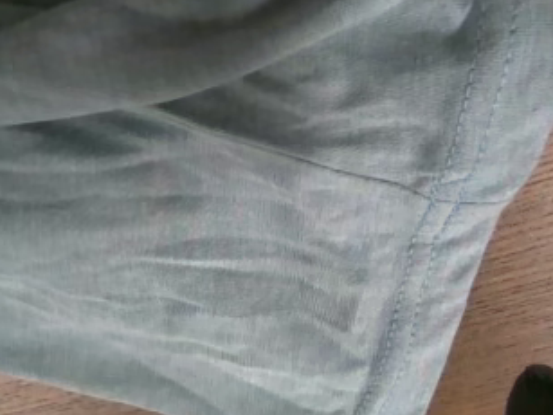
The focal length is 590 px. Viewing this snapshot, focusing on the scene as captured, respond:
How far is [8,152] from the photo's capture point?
16.3 cm

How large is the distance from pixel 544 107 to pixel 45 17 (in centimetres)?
12.6

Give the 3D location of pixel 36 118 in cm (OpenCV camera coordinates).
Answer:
(-6.7, -2.5, 15.8)

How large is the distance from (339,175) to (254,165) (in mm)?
23

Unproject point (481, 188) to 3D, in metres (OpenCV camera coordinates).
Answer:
(0.053, -0.005, 0.156)

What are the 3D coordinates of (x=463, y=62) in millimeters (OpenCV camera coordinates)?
(45, -35, 143)

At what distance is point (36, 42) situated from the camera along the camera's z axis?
0.147 m

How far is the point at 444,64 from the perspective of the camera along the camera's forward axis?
14.4 centimetres

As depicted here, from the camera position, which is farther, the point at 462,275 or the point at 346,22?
the point at 462,275

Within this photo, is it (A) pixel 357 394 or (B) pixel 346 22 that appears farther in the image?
(A) pixel 357 394

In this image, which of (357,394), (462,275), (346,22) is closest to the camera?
(346,22)

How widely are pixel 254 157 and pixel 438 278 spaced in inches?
2.44

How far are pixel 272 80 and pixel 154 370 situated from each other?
0.105 m

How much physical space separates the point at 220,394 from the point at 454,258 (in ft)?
0.289

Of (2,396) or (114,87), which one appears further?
(2,396)

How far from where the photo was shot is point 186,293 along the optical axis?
178mm

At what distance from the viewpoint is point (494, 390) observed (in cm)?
19.0

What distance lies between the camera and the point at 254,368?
18.9 centimetres

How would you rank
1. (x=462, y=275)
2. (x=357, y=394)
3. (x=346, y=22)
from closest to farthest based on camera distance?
1. (x=346, y=22)
2. (x=462, y=275)
3. (x=357, y=394)

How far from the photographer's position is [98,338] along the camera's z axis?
7.48 inches

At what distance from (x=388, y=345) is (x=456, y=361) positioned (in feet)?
0.076

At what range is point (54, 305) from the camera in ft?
0.606

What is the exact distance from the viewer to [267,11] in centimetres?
14.0
